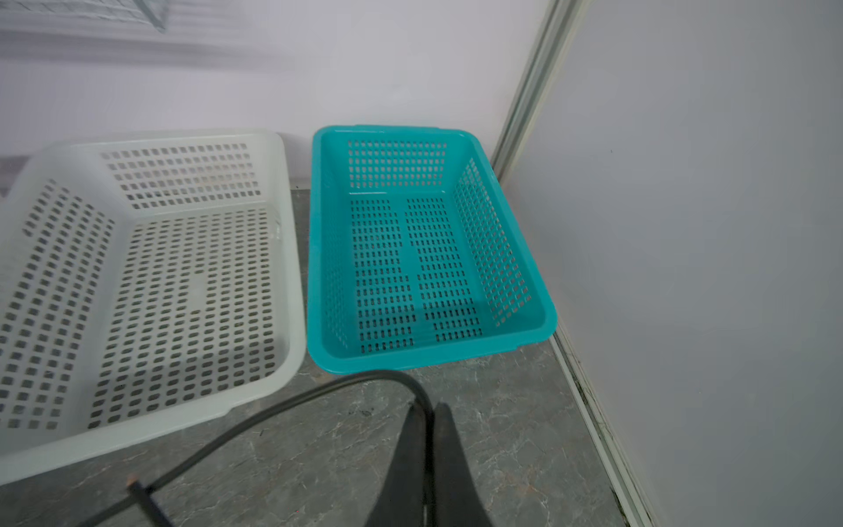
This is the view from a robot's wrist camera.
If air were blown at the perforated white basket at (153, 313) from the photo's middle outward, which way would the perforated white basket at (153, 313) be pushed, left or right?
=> left
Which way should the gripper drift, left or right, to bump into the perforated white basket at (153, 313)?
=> left
